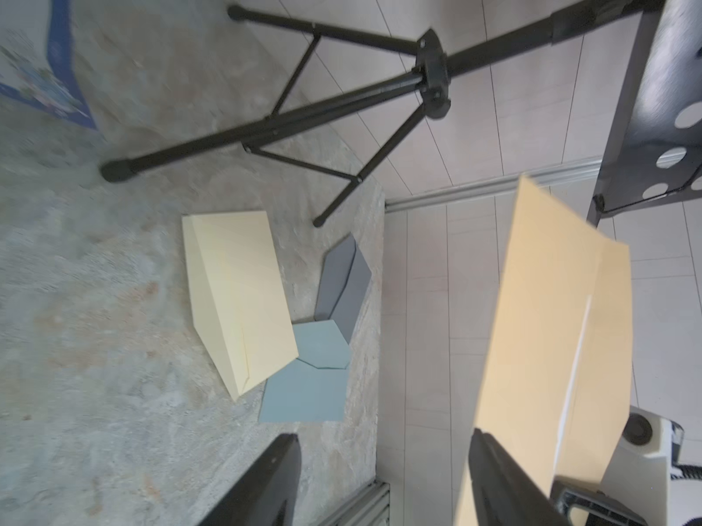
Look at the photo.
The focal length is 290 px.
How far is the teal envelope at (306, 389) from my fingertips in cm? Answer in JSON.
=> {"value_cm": 44.7}
